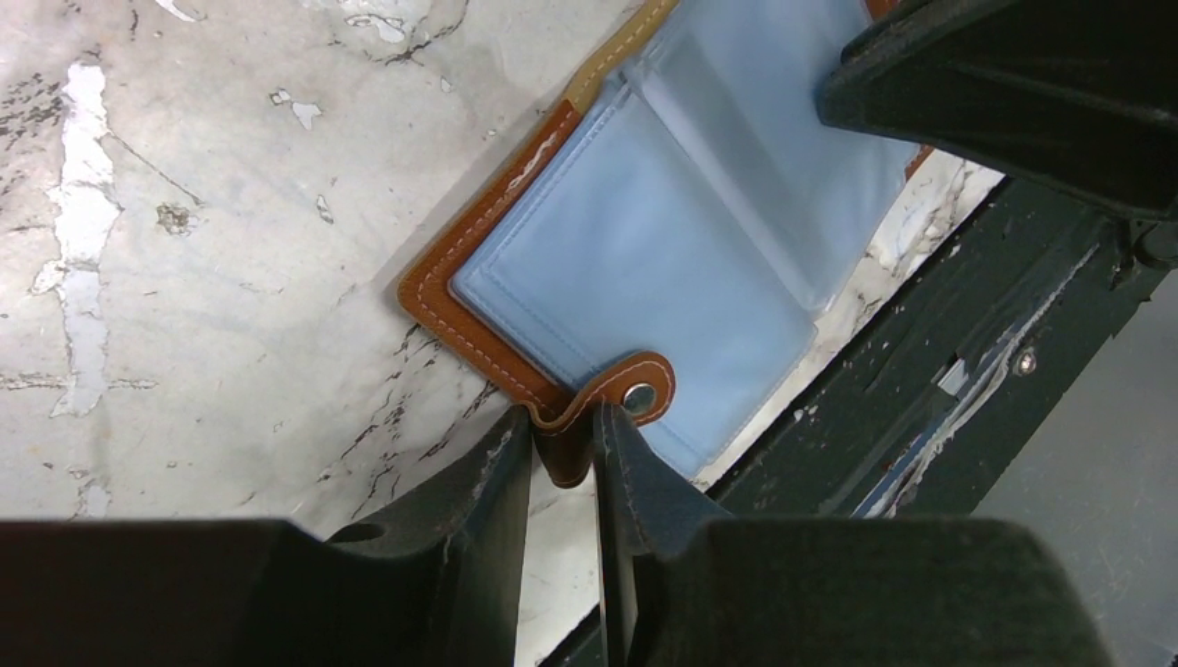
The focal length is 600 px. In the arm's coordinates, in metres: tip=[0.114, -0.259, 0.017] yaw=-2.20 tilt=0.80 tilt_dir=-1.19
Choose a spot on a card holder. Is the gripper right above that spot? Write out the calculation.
Card holder: pixel (664, 232)
Spot straight below the gripper: (565, 416)
Gap right in the image ≈ 0.027 m
Gap up in the image ≈ 0.044 m
Image right, in the arm's axes = (cos(yaw), sin(yaw)) = (cos(-2.20), sin(-2.20)) = (-0.589, -0.808)
Image up, in the arm's axes = (-sin(yaw), cos(yaw)) = (0.808, -0.589)
Move = gap right × image right + gap up × image up = 0.027 × (-0.589, -0.808) + 0.044 × (0.808, -0.589) = (0.020, -0.048) m
Goal = tip + move = (0.114, -0.259) + (0.020, -0.048) = (0.134, -0.307) m
Distance to move = √(0.020² + (-0.048)²) = 0.052 m
Lined up (within 0.02 m)? 0.052 ≥ 0.02, so no
